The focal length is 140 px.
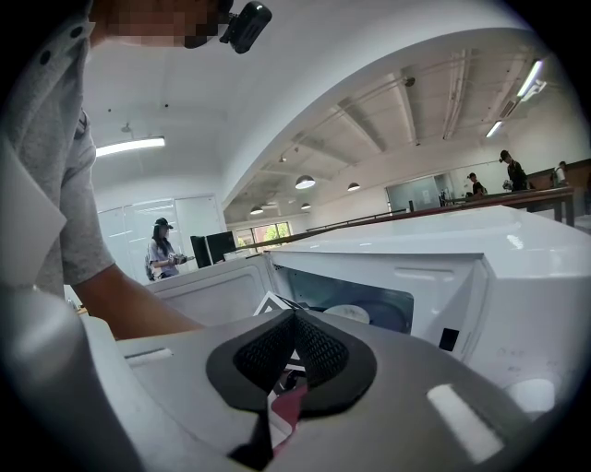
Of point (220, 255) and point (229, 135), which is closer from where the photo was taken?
point (220, 255)

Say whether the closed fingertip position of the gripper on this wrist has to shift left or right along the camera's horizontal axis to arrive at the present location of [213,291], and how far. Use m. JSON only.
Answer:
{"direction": "left", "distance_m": 0.171}

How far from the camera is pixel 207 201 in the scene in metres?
2.91

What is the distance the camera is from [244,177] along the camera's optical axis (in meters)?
2.22

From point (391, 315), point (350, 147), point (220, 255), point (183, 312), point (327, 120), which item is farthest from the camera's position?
point (350, 147)

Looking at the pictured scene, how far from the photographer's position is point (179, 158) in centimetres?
243.9

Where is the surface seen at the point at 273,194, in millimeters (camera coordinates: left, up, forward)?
(964, 1901, 5905)

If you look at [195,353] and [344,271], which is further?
[344,271]

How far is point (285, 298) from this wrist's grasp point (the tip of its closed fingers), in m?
0.23

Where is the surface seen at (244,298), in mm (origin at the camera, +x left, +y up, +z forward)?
(117, -136, 293)

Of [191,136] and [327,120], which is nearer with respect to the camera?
[191,136]

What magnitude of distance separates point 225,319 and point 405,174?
253.16 inches

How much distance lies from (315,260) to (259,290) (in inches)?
7.70

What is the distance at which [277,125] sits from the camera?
1.33m

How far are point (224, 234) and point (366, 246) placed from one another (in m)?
1.90

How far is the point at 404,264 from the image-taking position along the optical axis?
3.32 inches

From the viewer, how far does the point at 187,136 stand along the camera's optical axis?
2.18 m

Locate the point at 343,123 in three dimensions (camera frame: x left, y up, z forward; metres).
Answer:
(-1.307, 3.144, 3.049)

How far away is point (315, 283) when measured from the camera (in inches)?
14.95

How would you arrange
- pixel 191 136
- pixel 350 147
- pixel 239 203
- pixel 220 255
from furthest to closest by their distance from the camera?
pixel 239 203, pixel 350 147, pixel 191 136, pixel 220 255

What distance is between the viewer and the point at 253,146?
5.729ft

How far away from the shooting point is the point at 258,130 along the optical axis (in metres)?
1.60

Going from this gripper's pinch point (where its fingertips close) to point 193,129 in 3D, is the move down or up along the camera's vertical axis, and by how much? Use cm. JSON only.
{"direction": "up", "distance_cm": 231.8}

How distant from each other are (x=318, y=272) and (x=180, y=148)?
4106 millimetres

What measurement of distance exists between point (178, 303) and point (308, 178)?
3.48 metres

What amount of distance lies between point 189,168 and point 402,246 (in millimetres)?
3976

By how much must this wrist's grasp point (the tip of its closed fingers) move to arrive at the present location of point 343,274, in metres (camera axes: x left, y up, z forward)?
(-0.057, 0.016, 0.032)
